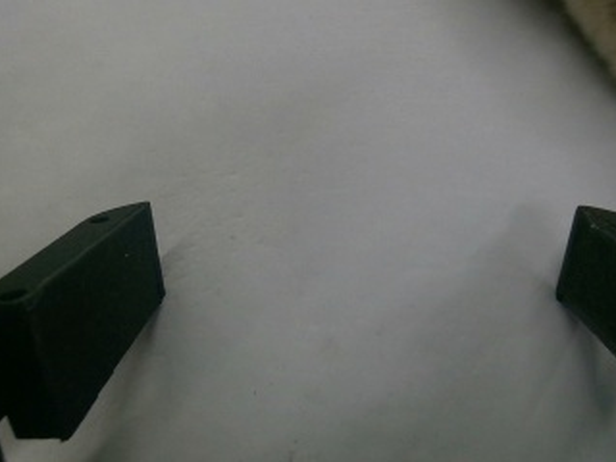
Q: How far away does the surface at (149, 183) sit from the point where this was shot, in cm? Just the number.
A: 11.1
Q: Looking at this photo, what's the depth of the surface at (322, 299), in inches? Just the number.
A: 3.8
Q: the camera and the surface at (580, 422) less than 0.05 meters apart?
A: no
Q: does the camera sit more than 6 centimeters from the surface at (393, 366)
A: yes
